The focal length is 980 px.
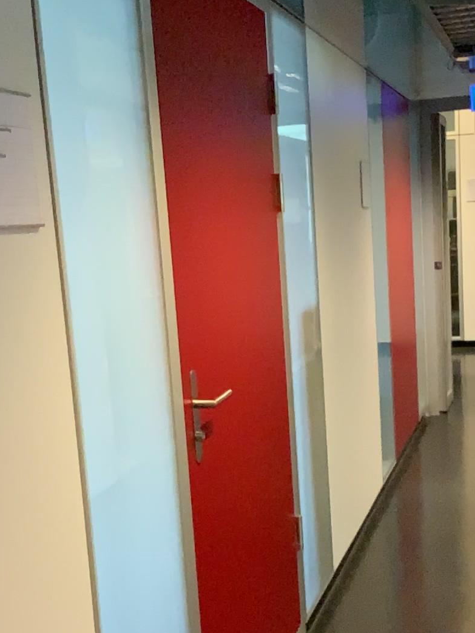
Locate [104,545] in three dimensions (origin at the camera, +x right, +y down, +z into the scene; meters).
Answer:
(-0.25, 0.44, 1.85)

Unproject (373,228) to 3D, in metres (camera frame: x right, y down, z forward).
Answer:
(0.69, -0.45, 4.93)

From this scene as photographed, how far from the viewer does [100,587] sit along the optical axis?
1.81 metres

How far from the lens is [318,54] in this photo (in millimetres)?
3717

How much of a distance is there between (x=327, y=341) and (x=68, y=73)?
2164mm

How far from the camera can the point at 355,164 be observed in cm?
446

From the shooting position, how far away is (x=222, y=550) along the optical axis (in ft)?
8.32

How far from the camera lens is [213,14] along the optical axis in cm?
263

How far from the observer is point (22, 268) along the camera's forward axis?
1613 millimetres

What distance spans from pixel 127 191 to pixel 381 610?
7.36 ft

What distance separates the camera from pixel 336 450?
3.95 meters

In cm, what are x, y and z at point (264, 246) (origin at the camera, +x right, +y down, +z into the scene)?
(8, -22, 302)

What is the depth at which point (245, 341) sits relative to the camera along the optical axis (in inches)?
111

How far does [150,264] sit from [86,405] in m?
0.36

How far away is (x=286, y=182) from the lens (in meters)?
3.37
